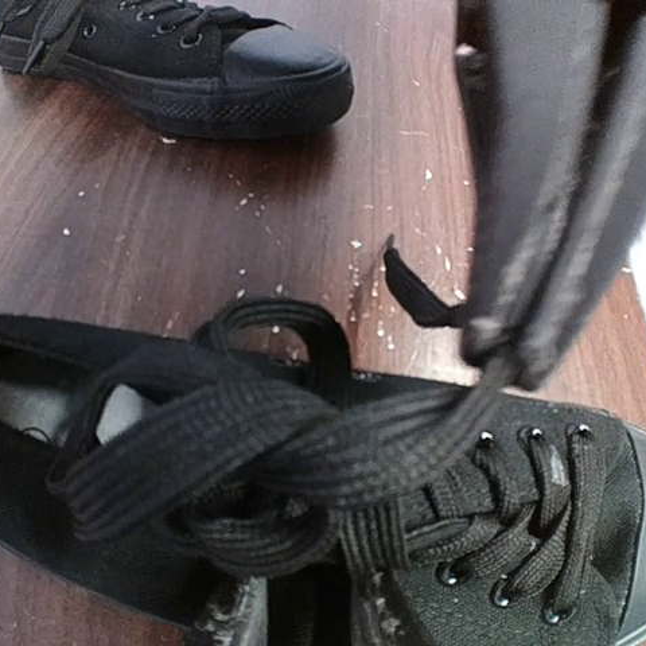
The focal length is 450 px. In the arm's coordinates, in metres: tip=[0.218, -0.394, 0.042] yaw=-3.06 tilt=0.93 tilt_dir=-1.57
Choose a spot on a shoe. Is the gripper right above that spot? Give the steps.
Shoe: pixel (213, 73)
Spot straight below the gripper: (308, 571)
Gap right in the picture ~ -0.041 m
Gap up in the picture ~ 0.181 m
Picture right, in the arm's axes = (cos(yaw), sin(yaw)) = (cos(-3.06), sin(-3.06)) = (-0.997, -0.082)
Picture up, in the arm's axes = (-sin(yaw), cos(yaw)) = (0.082, -0.997)
Move = gap right * picture right + gap up * picture up = -0.041 * (-0.997, -0.082) + 0.181 * (0.082, -0.997) = (0.056, -0.177) m
Target = tip + move = (0.218, -0.394) + (0.056, -0.177) = (0.274, -0.571) m
Distance to move = sqrt(0.056**2 + (-0.177)**2) = 0.186 m
Lined up (within 0.02 m)? 0.186 >= 0.02, so no
